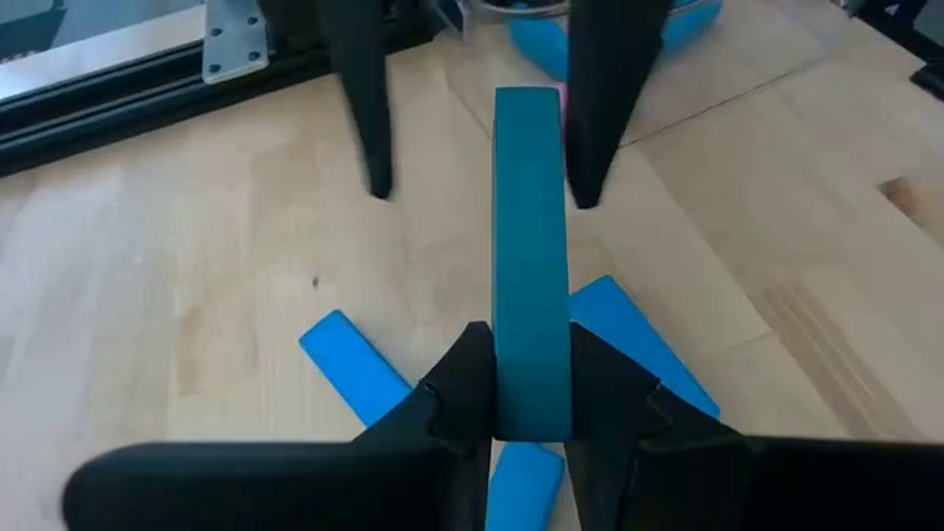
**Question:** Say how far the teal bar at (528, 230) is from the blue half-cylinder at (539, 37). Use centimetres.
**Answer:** Looks like 27.3 centimetres.

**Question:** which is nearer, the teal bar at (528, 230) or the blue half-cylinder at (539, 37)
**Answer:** The teal bar is the nearer one.

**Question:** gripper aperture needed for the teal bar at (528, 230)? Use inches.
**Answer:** Around 0.6 inches across.

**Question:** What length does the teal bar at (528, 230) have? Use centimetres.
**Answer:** Roughly 7.2 centimetres.

